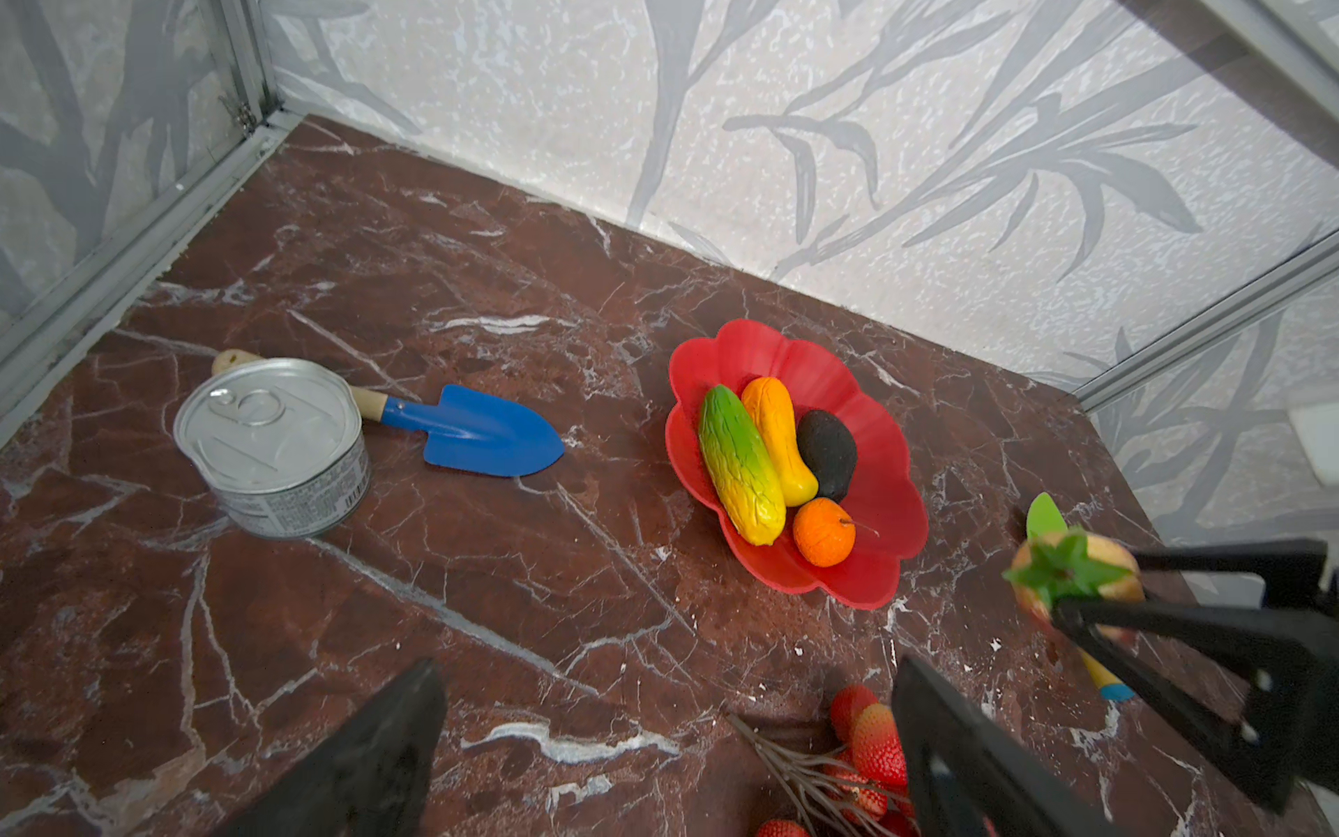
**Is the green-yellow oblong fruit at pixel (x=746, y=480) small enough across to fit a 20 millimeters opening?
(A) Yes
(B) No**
B

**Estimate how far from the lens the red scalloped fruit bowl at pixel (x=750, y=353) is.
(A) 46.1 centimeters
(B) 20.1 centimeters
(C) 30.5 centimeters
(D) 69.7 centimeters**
A

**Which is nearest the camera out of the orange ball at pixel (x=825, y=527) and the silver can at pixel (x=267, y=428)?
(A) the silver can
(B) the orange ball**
A

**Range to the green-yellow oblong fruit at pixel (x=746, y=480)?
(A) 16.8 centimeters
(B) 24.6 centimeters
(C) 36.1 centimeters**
C

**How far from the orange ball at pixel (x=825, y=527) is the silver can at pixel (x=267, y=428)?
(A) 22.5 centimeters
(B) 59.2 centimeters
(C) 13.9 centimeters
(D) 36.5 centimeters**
D

